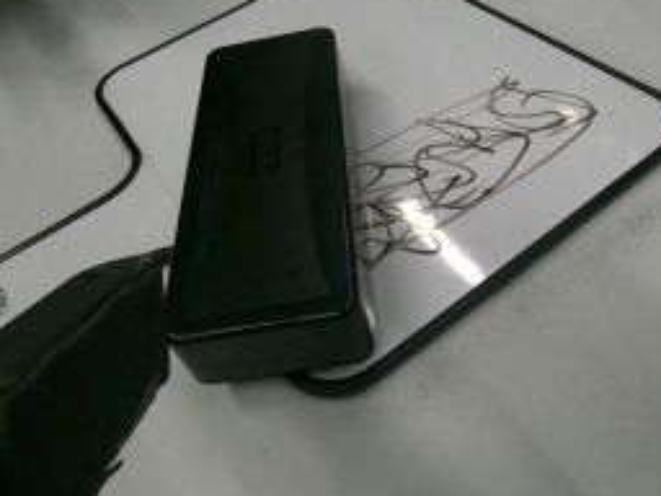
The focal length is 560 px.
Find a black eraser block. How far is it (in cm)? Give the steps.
Location: (267, 197)
Edge pixels: (178, 217), (350, 196)
Apparent size = √((350 − 178)² + (217 − 196)²) = 173 px
Physical size ≈ 4.9 cm
Distance from the camera = focal length × physical size / apparent size = 560 × 4.9 / 173 = 15.9 cm
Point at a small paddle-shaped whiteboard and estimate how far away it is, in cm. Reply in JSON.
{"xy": [551, 86], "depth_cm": 21.2}
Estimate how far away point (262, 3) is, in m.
0.29
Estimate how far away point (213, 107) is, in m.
0.19
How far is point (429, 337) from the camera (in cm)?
15.7
